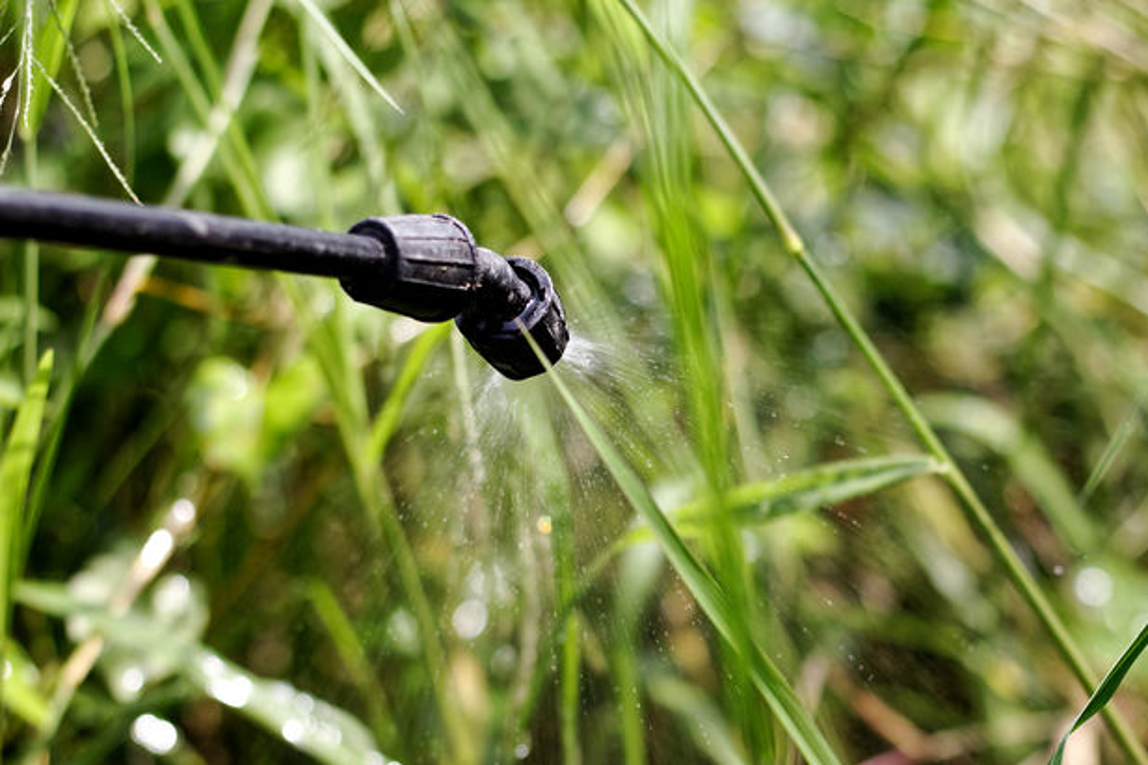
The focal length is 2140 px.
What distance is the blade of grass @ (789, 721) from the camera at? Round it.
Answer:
46 cm
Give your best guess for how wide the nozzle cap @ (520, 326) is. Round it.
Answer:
2 cm
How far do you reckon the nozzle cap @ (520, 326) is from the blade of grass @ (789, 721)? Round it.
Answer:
10 cm
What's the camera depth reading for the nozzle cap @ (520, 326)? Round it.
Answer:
45 cm
